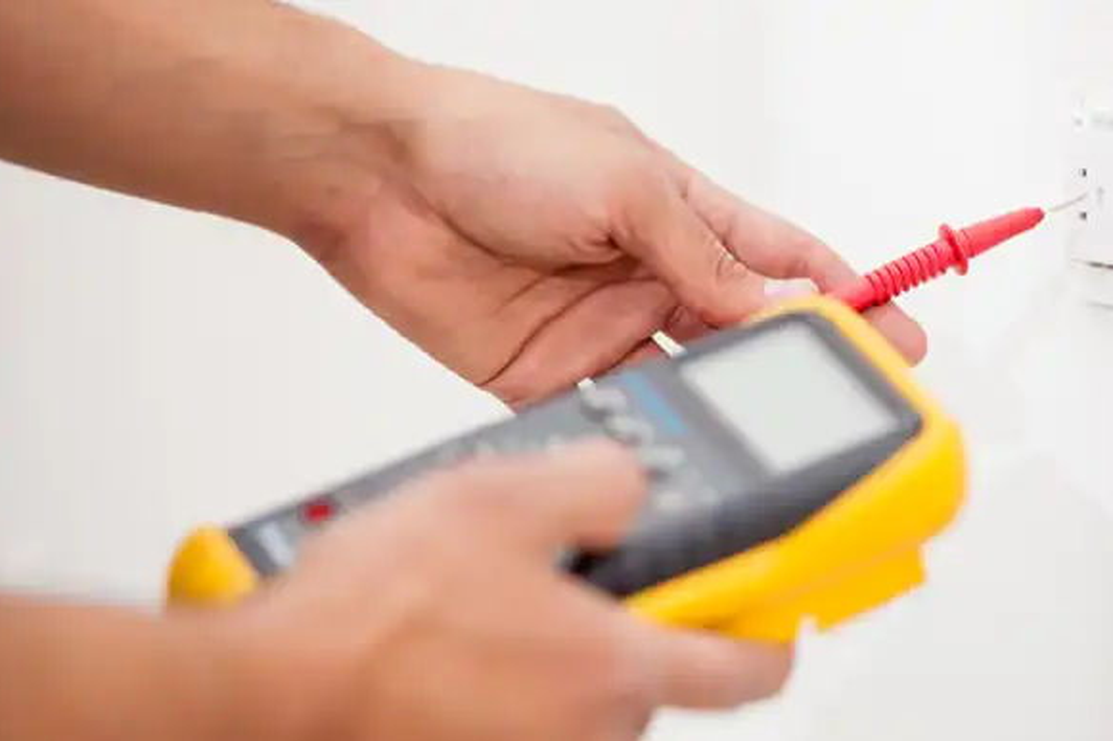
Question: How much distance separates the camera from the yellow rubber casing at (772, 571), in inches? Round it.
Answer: Roughly 23 in.

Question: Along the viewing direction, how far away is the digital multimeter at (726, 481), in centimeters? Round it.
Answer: I'd say 58 cm.

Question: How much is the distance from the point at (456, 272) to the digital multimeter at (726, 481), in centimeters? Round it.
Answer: Straight line: 18 cm.

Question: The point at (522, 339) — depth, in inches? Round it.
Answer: I'd estimate 29 in.

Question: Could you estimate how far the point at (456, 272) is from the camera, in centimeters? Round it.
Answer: I'd say 73 cm.

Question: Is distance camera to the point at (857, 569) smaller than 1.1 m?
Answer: yes

